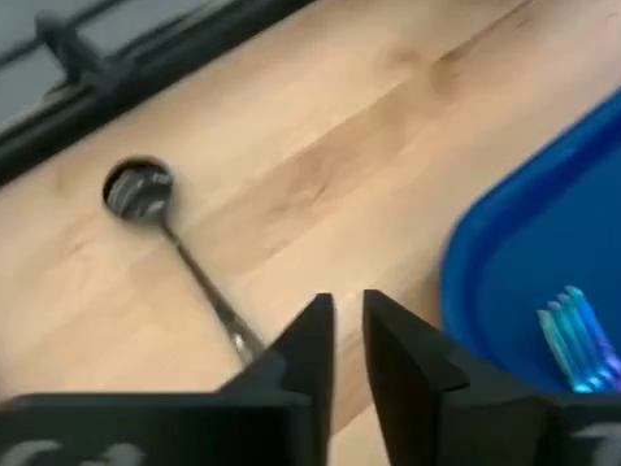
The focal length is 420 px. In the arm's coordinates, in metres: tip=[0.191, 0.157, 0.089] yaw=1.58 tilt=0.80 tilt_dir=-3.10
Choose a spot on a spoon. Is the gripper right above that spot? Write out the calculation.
Spoon: pixel (138, 188)
Spot straight below the gripper: (338, 370)
Gap right in the picture ≈ -0.112 m
Gap up in the picture ≈ 0.100 m
Picture right, in the arm's axes = (cos(yaw), sin(yaw)) = (cos(1.58), sin(1.58)) = (-0.009, 1.000)
Picture up, in the arm's axes = (-sin(yaw), cos(yaw)) = (-1.000, -0.009)
Move = gap right · picture right + gap up · picture up = -0.112 · (-0.009, 1.000) + 0.100 · (-1.000, -0.009) = (-0.099, -0.113) m
New position = tip + move = (0.191, 0.157) + (-0.099, -0.113) = (0.092, 0.044) m
Distance to move = √((-0.099)² + (-0.113)²) = 0.150 m
Lined up (within 0.02 m)? 0.150 ≥ 0.02, so no
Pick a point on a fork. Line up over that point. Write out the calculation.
Fork: pixel (594, 369)
Spot straight below the gripper: (338, 370)
Gap right in the picture ≈ 0.114 m
Gap up in the picture ≈ -0.003 m
Picture right, in the arm's axes = (cos(yaw), sin(yaw)) = (cos(1.58), sin(1.58)) = (-0.009, 1.000)
Picture up, in the arm's axes = (-sin(yaw), cos(yaw)) = (-1.000, -0.009)
Move = gap right · picture right + gap up · picture up = 0.114 · (-0.009, 1.000) + (-0.003) · (-1.000, -0.009) = (0.002, 0.114) m
New position = tip + move = (0.191, 0.157) + (0.002, 0.114) = (0.193, 0.271) m
Distance to move = √(0.002² + 0.114²) = 0.114 m
Already lined up (within 0.02 m)? 0.114 ≥ 0.02, so no
